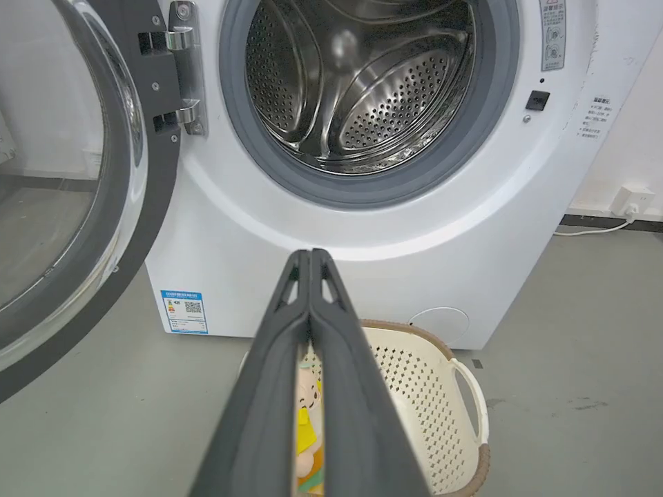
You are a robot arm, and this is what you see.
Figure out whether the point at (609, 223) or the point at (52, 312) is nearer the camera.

the point at (52, 312)

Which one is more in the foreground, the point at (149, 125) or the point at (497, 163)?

the point at (149, 125)

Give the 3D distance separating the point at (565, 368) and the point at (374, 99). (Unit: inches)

roughly 26.7 inches

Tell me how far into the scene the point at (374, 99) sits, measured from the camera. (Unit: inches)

roughly 28.8 inches

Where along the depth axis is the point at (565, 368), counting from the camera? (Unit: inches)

roughly 26.9 inches

